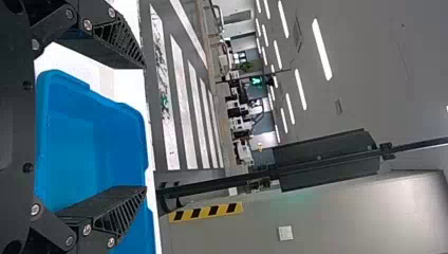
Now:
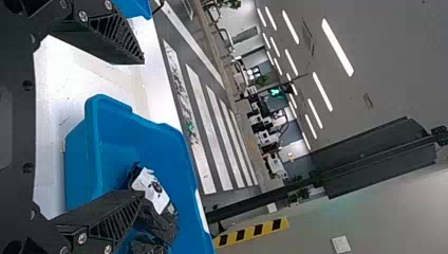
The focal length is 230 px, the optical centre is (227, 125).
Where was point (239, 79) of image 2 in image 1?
[223, 61]
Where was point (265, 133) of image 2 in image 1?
[239, 120]
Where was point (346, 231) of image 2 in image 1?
[292, 222]
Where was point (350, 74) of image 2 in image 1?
[328, 78]
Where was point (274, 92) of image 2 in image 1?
[255, 81]
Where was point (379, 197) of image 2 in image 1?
[327, 196]
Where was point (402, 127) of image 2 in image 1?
[356, 138]
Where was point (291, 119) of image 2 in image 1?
[267, 109]
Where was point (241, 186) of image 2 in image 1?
[206, 167]
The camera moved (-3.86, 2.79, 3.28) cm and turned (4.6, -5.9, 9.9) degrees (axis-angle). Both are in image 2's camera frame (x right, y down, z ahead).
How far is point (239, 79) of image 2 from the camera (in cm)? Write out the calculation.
Same point in image 1: (223, 61)
Lens distortion: small
Without the rotation = (223, 61) rotated by (-4.6, 5.9, -9.9) degrees = (237, 80)
Parallax in x = 237 - 239 = -2 px, too small to triangulate
Depth: about 768.9 cm
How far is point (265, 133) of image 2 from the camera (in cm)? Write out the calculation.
Same point in image 1: (239, 120)
Lens distortion: small
Without the rotation = (239, 120) rotated by (-4.6, 5.9, -9.9) degrees = (263, 134)
Parallax in x = 263 - 265 = -2 px, too small to triangulate
Depth: about 825.3 cm
